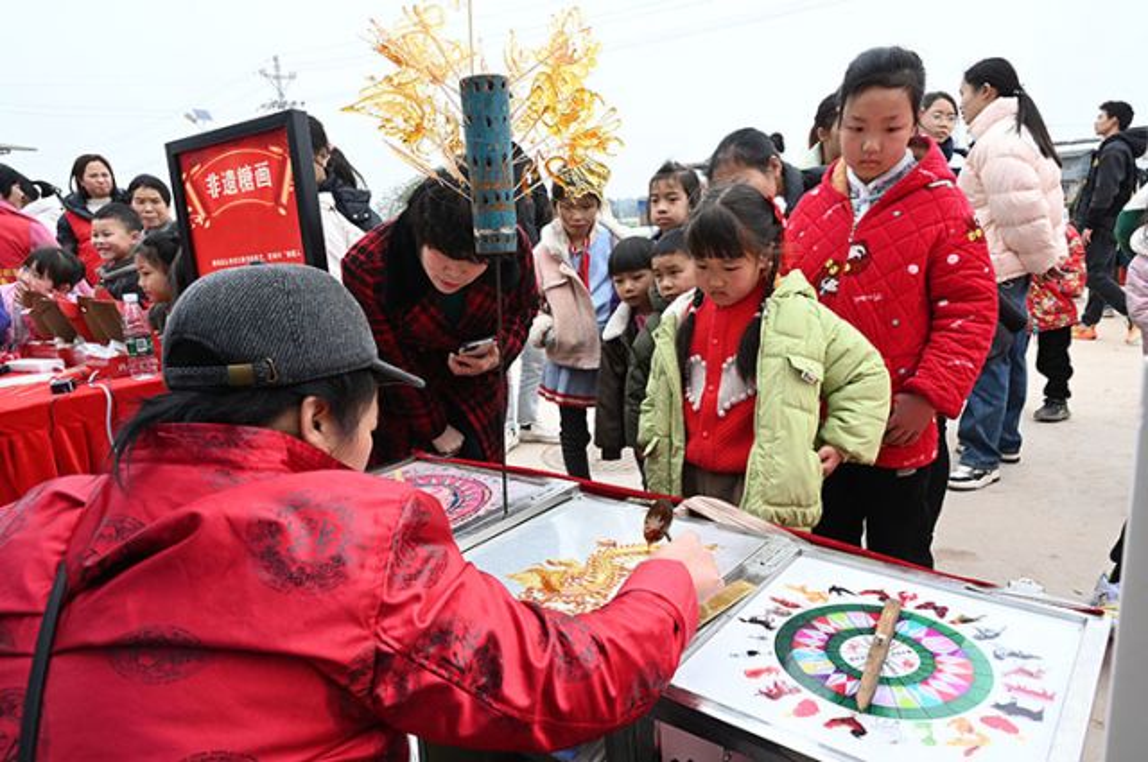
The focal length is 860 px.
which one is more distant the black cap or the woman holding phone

The woman holding phone.

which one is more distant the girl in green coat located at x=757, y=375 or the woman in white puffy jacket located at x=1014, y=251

The woman in white puffy jacket.

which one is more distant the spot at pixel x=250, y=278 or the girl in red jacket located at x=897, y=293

The girl in red jacket located at x=897, y=293.

